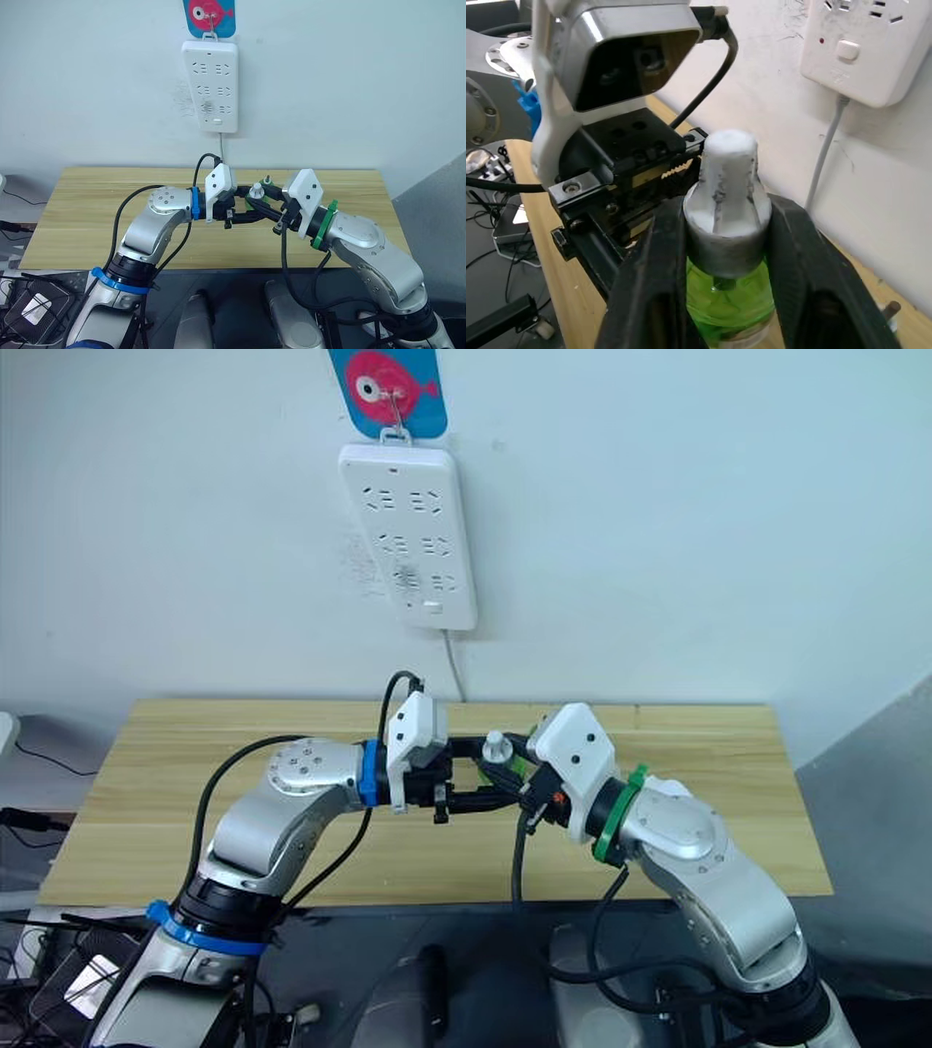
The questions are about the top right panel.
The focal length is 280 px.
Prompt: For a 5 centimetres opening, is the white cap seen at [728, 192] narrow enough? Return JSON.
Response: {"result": true}

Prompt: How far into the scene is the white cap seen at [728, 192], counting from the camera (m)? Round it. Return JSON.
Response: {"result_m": 0.07}

